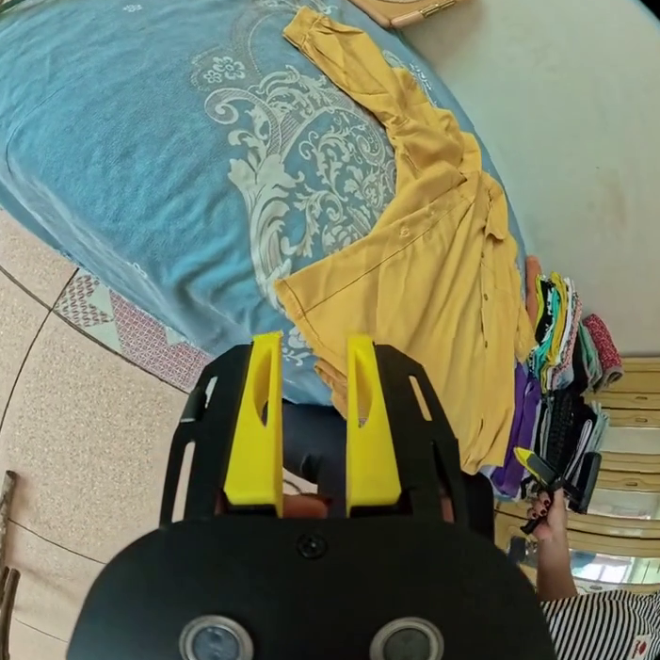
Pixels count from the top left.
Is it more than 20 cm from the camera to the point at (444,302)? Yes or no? Yes
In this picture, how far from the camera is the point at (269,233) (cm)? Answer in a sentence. The point at (269,233) appears at a camera distance of 21.3 cm.
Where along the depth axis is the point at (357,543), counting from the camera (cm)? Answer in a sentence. The point at (357,543) lies at roughly 4.5 cm from the camera.
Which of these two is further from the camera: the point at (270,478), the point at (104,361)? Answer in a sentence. Comparing the point at (104,361) and the point at (270,478), the more distant object is the point at (104,361).
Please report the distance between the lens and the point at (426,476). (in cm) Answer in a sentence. The point at (426,476) is at a depth of 6.4 cm.
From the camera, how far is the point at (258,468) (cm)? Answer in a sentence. Along the camera's viewing axis, the point at (258,468) is 6.4 cm out.
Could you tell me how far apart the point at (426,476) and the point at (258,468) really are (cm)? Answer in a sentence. The point at (258,468) lies at a distance from the point at (426,476) of about 4.7 cm.
